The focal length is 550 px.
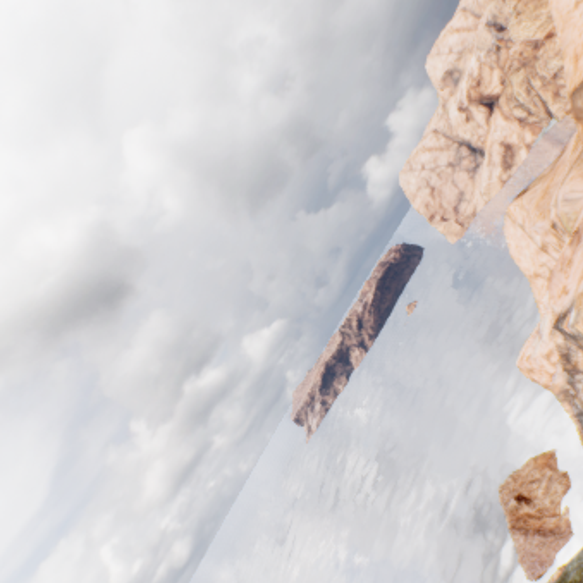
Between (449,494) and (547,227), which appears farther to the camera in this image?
(449,494)

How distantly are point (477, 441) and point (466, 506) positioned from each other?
37.0 feet

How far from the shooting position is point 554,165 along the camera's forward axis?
4395 cm

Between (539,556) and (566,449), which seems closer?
(539,556)

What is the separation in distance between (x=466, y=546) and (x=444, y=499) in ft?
43.3

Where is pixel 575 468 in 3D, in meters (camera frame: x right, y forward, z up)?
(28.00, 53.37, -17.53)

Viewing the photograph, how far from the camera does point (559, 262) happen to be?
20323 mm

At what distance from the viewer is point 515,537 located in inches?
2074

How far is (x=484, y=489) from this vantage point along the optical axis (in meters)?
68.2

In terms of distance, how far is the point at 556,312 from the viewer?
65.0 ft

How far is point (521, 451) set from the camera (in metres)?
64.8

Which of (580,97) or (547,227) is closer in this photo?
(580,97)

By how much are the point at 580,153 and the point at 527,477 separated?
125ft

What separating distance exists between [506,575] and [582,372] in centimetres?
4388

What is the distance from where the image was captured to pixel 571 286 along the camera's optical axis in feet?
61.6

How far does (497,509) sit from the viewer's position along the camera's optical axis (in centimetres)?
6236

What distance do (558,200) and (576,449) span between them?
1224 inches

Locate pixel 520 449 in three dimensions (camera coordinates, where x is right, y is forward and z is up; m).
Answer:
(27.66, 65.44, -19.19)

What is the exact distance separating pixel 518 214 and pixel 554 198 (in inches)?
399

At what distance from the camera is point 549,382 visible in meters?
26.5

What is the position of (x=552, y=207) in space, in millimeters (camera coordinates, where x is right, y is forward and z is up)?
(18585, 39098, 5858)

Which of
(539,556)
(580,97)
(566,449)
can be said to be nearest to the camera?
(580,97)

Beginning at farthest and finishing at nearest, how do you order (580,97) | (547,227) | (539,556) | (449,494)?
(449,494), (539,556), (547,227), (580,97)
